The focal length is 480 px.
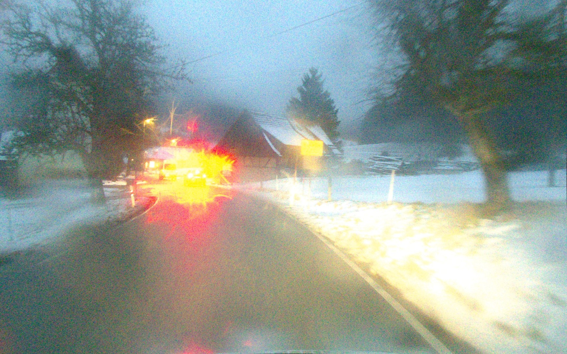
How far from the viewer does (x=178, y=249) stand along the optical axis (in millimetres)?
9738

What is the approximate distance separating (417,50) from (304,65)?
10.6 metres

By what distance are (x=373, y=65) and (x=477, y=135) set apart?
8.83 ft

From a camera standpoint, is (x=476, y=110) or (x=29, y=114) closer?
(x=476, y=110)

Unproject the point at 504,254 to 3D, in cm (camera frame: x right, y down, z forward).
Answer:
(290, 102, 639)

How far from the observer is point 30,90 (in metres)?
27.4

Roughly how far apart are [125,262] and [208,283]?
2.33 meters

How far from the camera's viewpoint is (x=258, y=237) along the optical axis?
1153 cm

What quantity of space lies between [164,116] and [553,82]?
951 inches

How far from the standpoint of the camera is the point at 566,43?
6.89 metres

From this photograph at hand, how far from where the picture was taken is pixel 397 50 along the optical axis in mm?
9425

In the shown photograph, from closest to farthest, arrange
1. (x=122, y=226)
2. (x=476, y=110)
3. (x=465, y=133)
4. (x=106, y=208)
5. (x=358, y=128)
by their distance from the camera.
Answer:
1. (x=476, y=110)
2. (x=465, y=133)
3. (x=122, y=226)
4. (x=358, y=128)
5. (x=106, y=208)

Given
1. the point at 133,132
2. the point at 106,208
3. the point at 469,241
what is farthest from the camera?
the point at 133,132

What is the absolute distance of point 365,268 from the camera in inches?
313

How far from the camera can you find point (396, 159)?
67.1m

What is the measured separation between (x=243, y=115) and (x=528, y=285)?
174 feet

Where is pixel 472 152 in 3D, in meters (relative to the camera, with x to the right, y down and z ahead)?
(3.59, -0.40, 9.29)

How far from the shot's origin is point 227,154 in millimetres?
53682

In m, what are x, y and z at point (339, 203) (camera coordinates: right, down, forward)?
(2.08, 1.16, 19.36)

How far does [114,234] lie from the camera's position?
39.6 ft

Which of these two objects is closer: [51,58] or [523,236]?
[523,236]

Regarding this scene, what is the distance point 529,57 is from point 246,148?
164 ft
